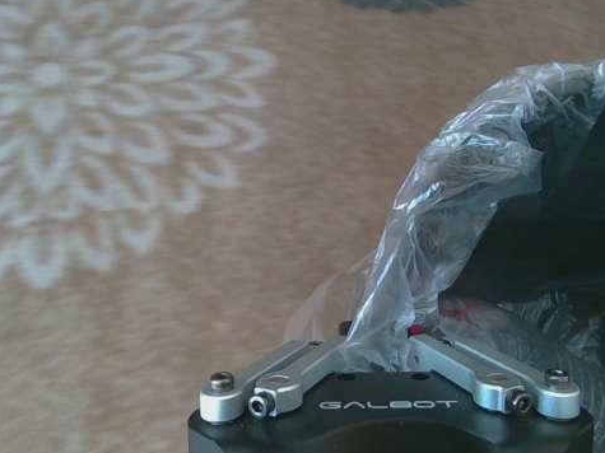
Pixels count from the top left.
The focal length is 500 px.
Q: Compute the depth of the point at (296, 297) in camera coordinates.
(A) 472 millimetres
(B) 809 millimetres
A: (A)
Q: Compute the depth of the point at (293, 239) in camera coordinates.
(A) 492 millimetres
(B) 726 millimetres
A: (A)
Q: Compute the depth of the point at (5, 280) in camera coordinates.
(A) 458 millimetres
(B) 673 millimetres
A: (A)
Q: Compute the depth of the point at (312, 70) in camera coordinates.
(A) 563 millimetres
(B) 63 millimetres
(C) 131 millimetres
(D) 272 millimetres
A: (A)
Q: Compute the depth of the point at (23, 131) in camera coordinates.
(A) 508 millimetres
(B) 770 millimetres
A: (A)
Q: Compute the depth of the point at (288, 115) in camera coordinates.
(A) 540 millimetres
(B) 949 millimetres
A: (A)
